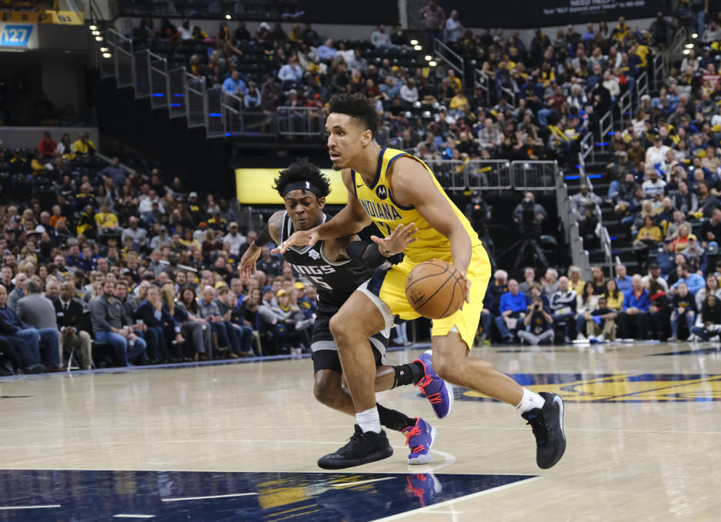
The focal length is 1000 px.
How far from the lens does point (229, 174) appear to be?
821 inches

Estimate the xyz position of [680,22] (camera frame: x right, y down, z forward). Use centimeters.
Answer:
(815, -607, 2553)

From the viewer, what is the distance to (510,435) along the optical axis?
18.1 ft

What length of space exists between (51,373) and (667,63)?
18.1 metres

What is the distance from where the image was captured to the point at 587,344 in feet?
51.0

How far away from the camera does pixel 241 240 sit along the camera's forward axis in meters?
17.9

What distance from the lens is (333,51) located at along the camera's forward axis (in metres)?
24.0

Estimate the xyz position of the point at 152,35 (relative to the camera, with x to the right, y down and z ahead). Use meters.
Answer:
(-4.78, -5.18, 23.11)

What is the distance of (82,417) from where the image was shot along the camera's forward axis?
23.9 ft

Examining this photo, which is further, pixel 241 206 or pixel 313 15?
pixel 313 15

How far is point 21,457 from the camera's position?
537 centimetres

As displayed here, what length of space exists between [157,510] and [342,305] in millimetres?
1645

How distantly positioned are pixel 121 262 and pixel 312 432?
10.1 metres

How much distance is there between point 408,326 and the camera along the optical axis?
17938 mm

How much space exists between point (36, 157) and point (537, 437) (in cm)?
1727

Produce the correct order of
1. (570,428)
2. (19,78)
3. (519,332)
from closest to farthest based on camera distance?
(570,428) → (519,332) → (19,78)

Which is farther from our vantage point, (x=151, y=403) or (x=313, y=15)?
(x=313, y=15)

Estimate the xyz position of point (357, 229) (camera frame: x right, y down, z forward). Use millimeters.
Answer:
(-16, -162, 5093)

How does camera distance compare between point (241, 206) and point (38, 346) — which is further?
point (241, 206)

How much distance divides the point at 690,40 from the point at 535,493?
2351cm

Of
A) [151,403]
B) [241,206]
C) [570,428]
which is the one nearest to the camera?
[570,428]

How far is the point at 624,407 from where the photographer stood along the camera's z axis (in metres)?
6.66

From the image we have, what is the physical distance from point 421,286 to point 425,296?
0.04 m
